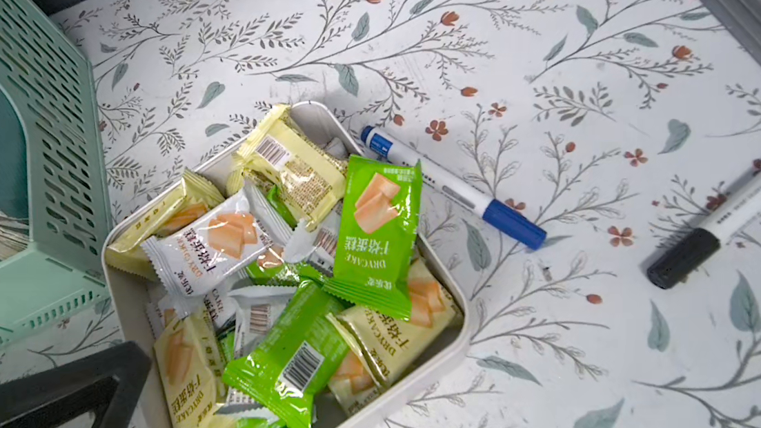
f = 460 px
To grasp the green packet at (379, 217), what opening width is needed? approximately 1.7 in
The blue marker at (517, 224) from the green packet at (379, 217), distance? approximately 3.8 in
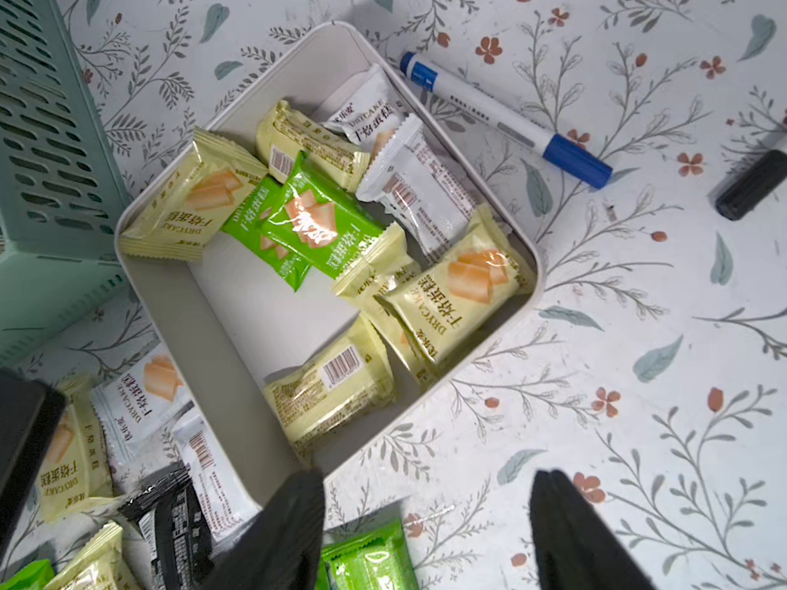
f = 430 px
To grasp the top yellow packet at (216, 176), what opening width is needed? approximately 1.6 in
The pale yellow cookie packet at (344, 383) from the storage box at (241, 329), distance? approximately 3.4 in
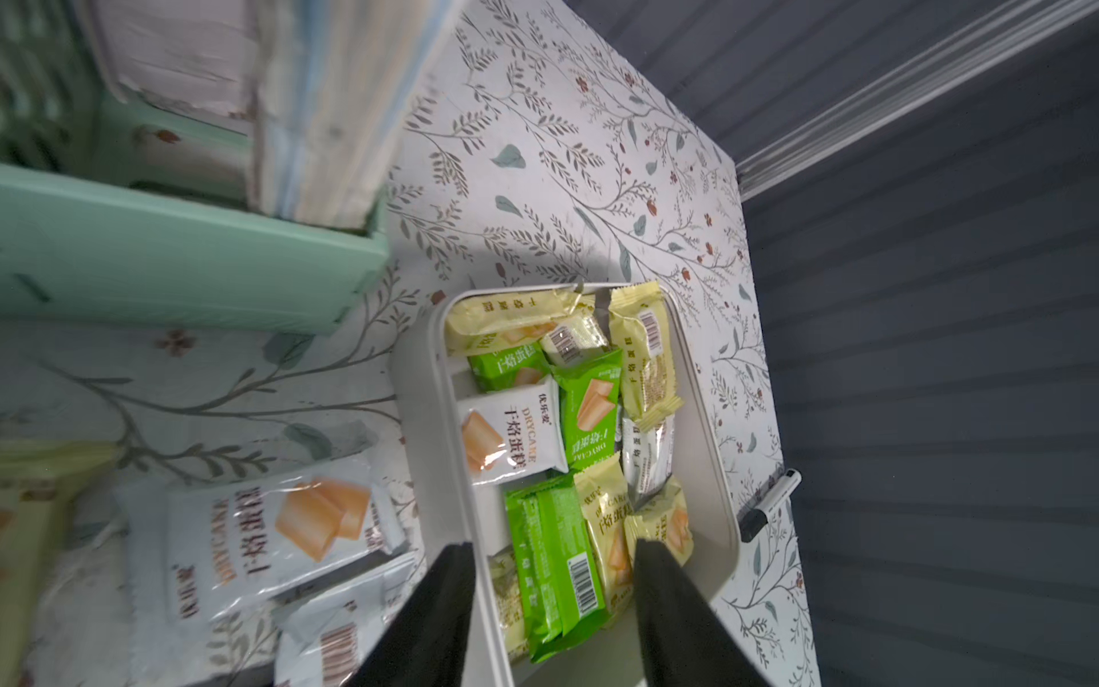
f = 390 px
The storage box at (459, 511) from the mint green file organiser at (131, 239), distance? approximately 4.9 in
